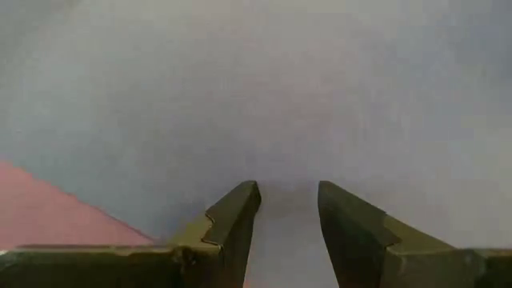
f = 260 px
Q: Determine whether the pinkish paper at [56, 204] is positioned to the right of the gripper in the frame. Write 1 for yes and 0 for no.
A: 0
